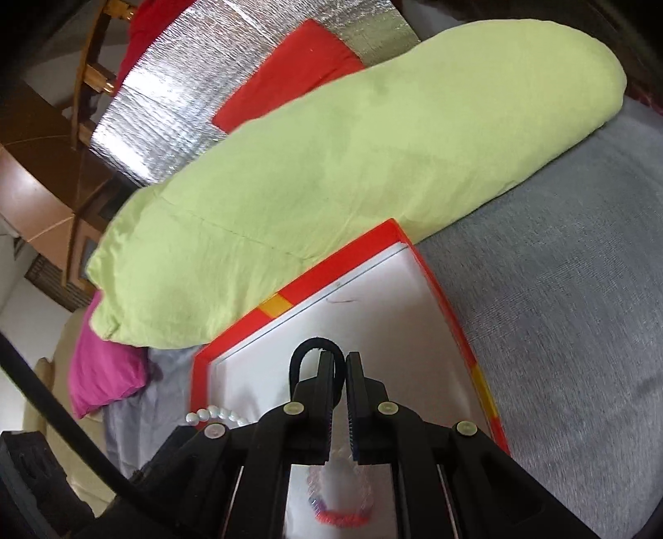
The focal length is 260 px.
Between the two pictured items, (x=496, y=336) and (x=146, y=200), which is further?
(x=146, y=200)

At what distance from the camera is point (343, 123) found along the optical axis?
0.157 m

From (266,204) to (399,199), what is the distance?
102 millimetres

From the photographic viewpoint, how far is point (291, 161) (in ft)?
0.571

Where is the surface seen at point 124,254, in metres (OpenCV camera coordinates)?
(-0.297, -0.053, 0.263)

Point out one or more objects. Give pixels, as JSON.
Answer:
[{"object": "black hair band", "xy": [305, 351]}]

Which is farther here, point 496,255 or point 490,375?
point 496,255

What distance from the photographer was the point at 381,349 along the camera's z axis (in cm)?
15.8

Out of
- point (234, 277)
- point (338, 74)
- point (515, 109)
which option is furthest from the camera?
point (338, 74)

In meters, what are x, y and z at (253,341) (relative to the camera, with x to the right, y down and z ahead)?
(-0.083, 0.050, 0.245)

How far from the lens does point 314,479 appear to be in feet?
0.445

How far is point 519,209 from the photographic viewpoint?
0.463 feet

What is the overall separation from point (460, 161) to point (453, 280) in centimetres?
8.1

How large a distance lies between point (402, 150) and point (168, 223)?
0.736 feet

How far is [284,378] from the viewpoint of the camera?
7.79 inches

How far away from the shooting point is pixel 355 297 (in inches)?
7.51

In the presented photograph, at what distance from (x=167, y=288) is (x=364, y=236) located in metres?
0.218

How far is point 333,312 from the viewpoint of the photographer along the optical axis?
7.80 inches
